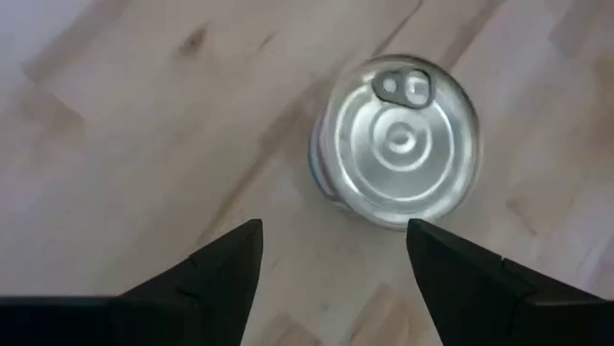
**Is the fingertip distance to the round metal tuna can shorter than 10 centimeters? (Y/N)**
Y

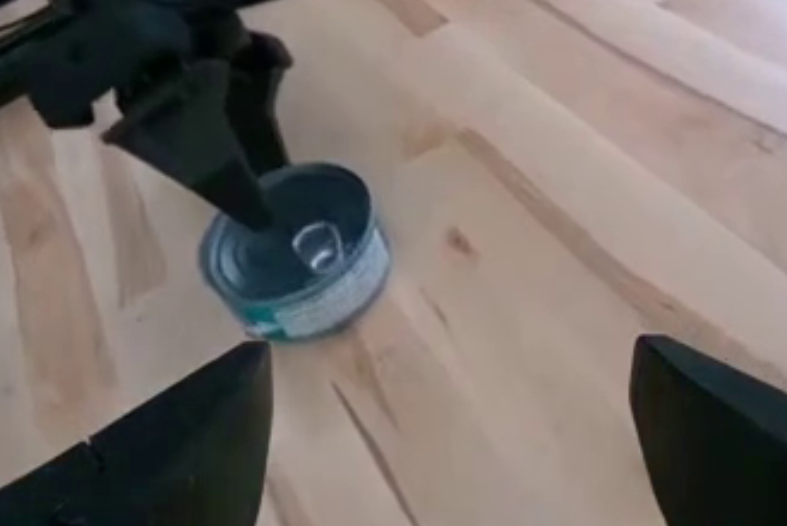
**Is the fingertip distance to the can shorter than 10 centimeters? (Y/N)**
N

